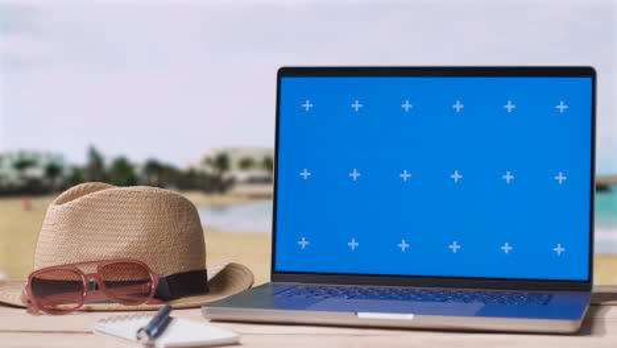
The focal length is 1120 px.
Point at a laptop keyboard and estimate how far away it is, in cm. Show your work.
Position in the image: (415, 295)
Opposite edges: (278, 293), (547, 298)
Size in pixels = √((547 − 278)² + (298 − 293)²) = 269 px
True size ≈ 28.2 cm
Depth = focal length × true size / size in pixels = 1120 × 28.2 / 269 = 117.4 cm
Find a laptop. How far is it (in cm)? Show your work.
Position in the image: (431, 199)
Opposite edges: (202, 307), (592, 175)
Size in pixels = √((592 − 202)² + (307 − 175)²) = 412 px
True size ≈ 45.7 cm
Depth = focal length × true size / size in pixels = 1120 × 45.7 / 412 = 124.2 cm
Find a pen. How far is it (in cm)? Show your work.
Position in the image: (154, 326)
Opposite edges: (140, 340), (170, 306)
Size in pixels = √((170 − 140)² + (340 − 306)²) = 45 px
True size ≈ 4.2 cm
Depth = focal length × true size / size in pixels = 1120 × 4.2 / 45 = 104.5 cm
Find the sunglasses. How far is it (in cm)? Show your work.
Position in the image: (90, 285)
Opposite edges: (23, 293), (158, 278)
Size in pixels = √((158 − 23)² + (293 − 278)²) = 136 px
True size ≈ 14.8 cm
Depth = focal length × true size / size in pixels = 1120 × 14.8 / 136 = 121.9 cm
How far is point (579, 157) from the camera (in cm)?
122.0
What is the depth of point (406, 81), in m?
1.27
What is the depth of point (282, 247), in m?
1.27
